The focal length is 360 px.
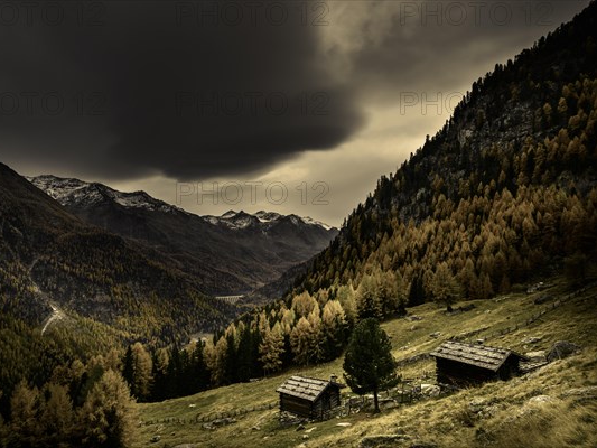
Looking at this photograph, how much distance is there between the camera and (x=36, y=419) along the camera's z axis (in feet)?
160

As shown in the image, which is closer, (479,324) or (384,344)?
(384,344)

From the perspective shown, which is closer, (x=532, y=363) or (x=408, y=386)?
(x=532, y=363)

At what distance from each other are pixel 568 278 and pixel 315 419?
56.2 metres

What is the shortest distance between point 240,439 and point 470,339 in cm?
3791

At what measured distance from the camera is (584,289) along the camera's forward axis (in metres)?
58.6

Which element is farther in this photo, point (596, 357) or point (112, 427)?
point (112, 427)

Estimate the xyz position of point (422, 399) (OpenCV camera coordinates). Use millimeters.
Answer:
(12083, 17126, 35370)

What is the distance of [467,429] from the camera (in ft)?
61.7

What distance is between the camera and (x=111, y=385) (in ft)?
168

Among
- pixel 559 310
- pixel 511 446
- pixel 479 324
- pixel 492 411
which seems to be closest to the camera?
pixel 511 446

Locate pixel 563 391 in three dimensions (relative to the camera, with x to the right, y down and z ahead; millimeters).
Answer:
(13617, 8620, 18905)

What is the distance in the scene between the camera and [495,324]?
197 ft

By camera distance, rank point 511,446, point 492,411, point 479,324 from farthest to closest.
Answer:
point 479,324 > point 492,411 > point 511,446

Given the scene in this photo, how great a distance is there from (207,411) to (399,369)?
3397cm

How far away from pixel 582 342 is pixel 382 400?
793 inches

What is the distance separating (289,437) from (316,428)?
2868mm

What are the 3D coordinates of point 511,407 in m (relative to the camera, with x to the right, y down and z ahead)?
(11.61, 10.03, 20.00)

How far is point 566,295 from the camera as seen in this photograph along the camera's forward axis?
62.0m

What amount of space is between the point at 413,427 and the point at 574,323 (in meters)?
34.5

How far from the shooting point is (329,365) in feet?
259

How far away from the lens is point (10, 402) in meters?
49.7

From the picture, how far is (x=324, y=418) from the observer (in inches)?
1659
